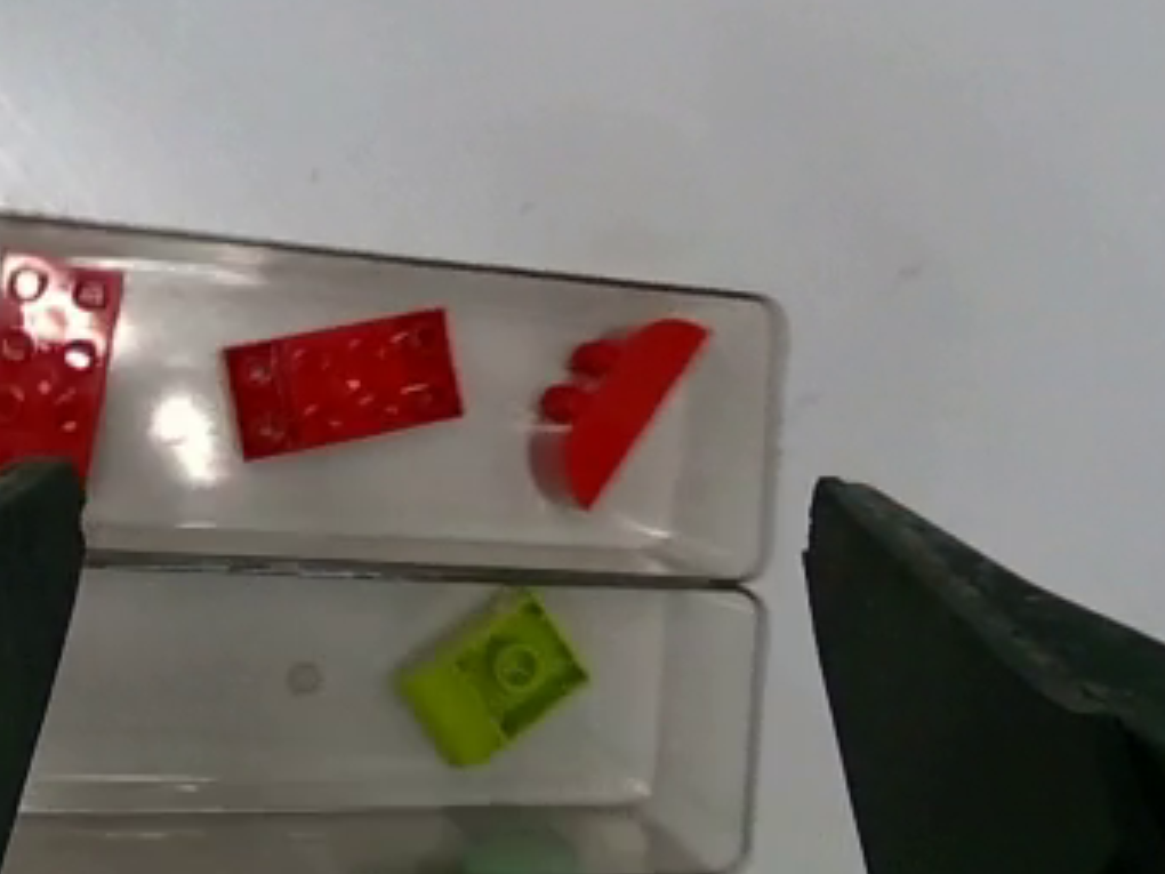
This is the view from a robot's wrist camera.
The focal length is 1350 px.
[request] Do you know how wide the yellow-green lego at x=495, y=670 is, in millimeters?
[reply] 49 millimeters
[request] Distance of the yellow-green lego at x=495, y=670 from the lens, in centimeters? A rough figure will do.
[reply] 38 centimeters
